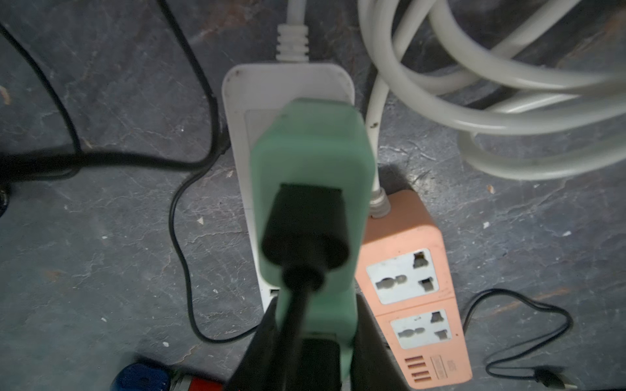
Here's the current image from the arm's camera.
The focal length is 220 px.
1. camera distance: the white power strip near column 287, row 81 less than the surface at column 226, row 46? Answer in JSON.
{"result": true}
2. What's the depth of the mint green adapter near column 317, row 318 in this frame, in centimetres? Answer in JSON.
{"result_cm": 6.7}
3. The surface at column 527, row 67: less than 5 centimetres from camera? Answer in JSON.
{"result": false}
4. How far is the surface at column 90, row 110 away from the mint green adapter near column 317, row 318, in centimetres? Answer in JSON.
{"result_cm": 14.8}
